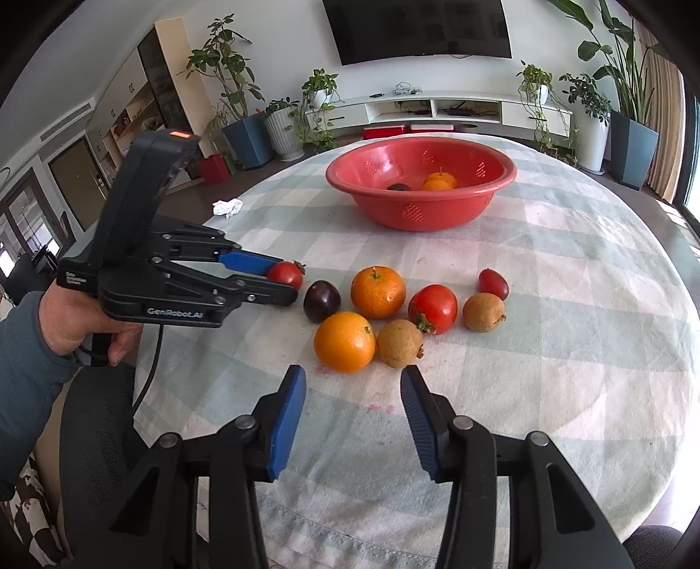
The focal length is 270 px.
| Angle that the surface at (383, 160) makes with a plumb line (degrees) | 22 degrees |
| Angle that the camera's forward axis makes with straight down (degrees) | 47 degrees |
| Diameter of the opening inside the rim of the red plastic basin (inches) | 7 in |
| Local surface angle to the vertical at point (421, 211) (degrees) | 21 degrees |
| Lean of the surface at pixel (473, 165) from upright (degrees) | 23 degrees |
